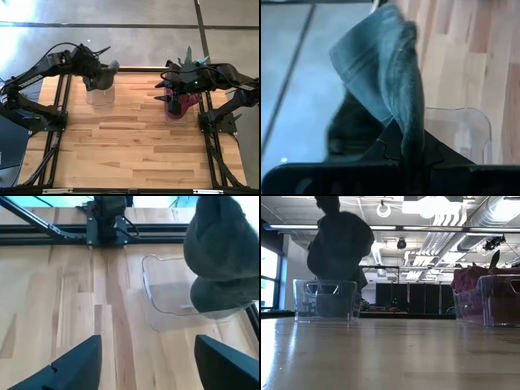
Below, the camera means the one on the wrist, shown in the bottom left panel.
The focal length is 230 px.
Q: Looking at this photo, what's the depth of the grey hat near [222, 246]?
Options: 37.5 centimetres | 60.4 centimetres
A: 37.5 centimetres
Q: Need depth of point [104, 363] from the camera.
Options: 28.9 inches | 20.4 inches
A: 20.4 inches
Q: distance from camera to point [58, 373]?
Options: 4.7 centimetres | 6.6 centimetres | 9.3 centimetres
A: 6.6 centimetres
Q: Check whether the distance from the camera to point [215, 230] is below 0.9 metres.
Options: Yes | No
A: Yes
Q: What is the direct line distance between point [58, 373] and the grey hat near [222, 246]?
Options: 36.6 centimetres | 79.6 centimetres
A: 36.6 centimetres
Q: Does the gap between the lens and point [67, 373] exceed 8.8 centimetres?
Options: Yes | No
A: No
